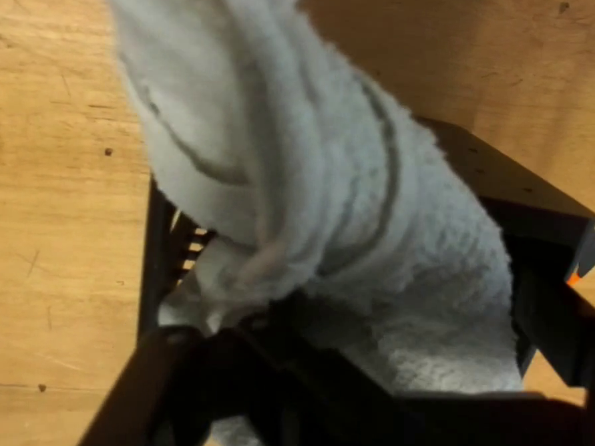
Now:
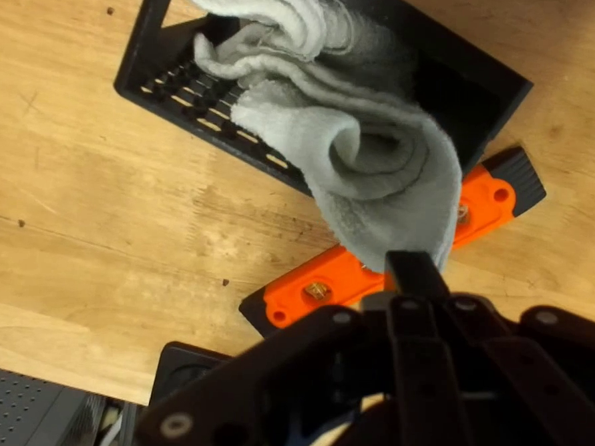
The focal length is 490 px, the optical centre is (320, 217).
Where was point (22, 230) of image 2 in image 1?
[43, 394]
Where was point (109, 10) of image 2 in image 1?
[107, 151]
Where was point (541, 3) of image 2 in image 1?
[571, 58]
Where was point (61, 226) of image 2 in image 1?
[86, 381]
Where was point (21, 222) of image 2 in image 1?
[41, 387]
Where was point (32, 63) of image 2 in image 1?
[28, 222]
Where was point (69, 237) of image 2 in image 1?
[97, 391]
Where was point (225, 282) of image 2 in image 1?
hidden
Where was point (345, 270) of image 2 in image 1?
hidden
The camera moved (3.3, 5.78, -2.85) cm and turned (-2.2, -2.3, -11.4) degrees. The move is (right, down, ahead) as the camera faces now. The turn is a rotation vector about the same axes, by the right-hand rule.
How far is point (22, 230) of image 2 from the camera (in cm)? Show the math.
Match in image 1: (43, 394)
Lens distortion: small
With the camera's turn undone = (43, 394) rotated by (2.2, 2.3, 11.4) degrees = (45, 315)
Shift in y = 315 - 230 = 85 px
Pixels from centre = 315 - 217 = 98 px
Depth = (focal length × move down - pixels from centre × move ahead) / shift = (490 × 5.78 - 98 × (-2.85)) / 85 = (2832.2 - (-279.3)) / 85 = 3111.5 / 85 = 36.6 cm
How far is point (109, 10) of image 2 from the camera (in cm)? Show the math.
Match in image 1: (107, 151)
Lens distortion: small
With the camera's turn undone = (107, 151) rotated by (2.2, 2.3, 11.4) degrees = (147, 94)
Shift in y = 94 - 10 = 84 px
Pixels from centre = 94 - 217 = -123 px
Depth = (focal length × move down - pixels from centre × move ahead) / shift = (490 × 5.78 - (-123) × (-2.85)) / 84 = (2832.2 - 350.55) / 84 = 2481.65 / 84 = 29.5 cm
